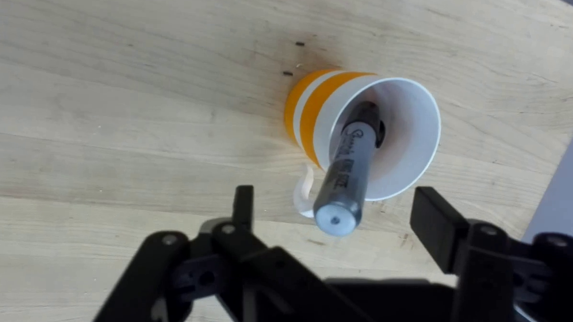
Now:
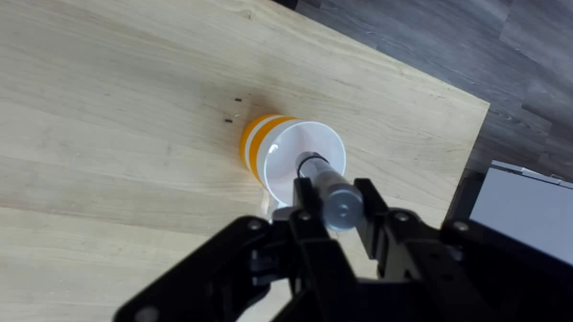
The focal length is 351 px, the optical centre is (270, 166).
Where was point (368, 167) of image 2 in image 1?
[462, 127]
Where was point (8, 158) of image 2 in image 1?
[13, 136]
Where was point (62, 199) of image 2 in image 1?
[86, 184]
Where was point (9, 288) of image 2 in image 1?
[37, 291]
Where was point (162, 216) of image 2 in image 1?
[209, 200]
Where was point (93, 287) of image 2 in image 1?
hidden
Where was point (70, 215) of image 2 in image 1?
[98, 203]
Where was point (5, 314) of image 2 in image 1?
[37, 319]
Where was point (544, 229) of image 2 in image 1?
out of view
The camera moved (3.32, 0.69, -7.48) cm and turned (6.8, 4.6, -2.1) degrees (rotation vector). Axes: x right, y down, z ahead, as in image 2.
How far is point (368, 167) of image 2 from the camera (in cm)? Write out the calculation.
Match in image 1: (462, 127)
Lens distortion: small
With the camera's turn undone = (462, 127) rotated by (-6.8, -4.6, 2.1) degrees = (427, 176)
Shift in x = 427 - 368 = 59 px
Pixels from centre = 427 - 270 = 157 px
Depth = (focal length * move right - pixels from centre * move ahead) / shift = (351 * 3.32 - 157 * (-7.48)) / 59 = (1165.32 - (-1174.36)) / 59 = 2339.68 / 59 = 39.7 cm
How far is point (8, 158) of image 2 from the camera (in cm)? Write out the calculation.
Match in image 1: (13, 136)
Lens distortion: small
With the camera's turn undone = (13, 136) rotated by (-6.8, -4.6, 2.1) degrees = (-31, 167)
Shift in x = -31 - 8 = -39 px
Pixels from centre = -31 - 270 = -301 px
Depth = (focal length * move right - pixels from centre * move ahead) / shift = (351 * 3.32 - (-301) * (-7.48)) / (-39) = (1165.32 - 2251.48) / (-39) = -1086.16 / (-39) = 27.9 cm
